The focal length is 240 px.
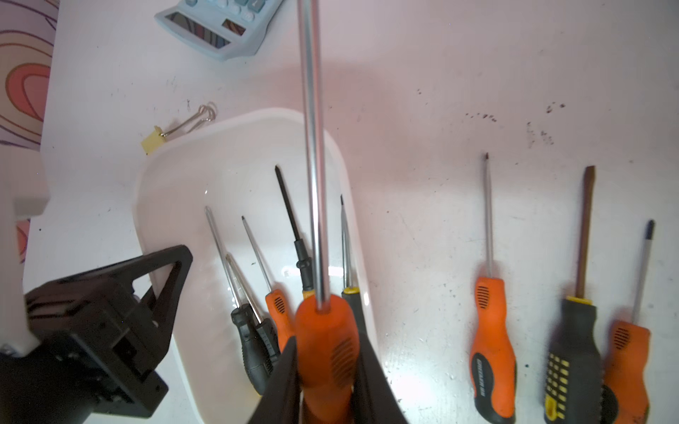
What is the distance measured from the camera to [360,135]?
24.0cm

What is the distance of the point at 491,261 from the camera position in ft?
0.661

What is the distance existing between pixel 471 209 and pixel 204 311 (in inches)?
10.37

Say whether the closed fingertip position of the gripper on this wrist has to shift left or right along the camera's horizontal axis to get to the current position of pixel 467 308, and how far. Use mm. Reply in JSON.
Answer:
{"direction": "right", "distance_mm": 118}

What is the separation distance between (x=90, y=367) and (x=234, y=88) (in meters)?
0.267

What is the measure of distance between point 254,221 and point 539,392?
0.936ft

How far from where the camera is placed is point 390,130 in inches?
9.15

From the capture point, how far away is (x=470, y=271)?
208 mm

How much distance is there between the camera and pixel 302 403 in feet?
0.248

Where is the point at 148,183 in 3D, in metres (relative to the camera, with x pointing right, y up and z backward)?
(-0.147, 0.021, -0.190)

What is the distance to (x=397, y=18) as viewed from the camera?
237mm

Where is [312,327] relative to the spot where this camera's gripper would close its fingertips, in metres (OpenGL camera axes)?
(-0.006, 0.019, 0.025)

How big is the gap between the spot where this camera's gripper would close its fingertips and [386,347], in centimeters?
15.3

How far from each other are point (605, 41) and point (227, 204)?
359 millimetres

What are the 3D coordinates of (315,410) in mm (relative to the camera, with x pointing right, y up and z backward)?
(-5, -57, -73)

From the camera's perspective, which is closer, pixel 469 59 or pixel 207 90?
pixel 469 59

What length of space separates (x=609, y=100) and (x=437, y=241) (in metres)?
0.168

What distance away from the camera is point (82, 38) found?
0.365 m

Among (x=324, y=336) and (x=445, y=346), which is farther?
(x=445, y=346)

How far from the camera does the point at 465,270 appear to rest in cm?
20.9

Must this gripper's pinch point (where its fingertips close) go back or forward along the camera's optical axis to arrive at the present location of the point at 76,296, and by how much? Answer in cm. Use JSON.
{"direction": "forward", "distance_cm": 2.2}

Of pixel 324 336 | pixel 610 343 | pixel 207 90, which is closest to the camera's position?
pixel 324 336

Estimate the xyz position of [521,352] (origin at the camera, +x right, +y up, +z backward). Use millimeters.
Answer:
(156, -108, -195)

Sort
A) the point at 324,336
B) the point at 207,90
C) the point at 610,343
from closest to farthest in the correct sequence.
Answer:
1. the point at 324,336
2. the point at 610,343
3. the point at 207,90

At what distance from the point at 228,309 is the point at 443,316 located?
0.692 feet

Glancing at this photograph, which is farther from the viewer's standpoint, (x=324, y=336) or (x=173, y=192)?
(x=173, y=192)

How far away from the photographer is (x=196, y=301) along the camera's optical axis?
22.6 centimetres
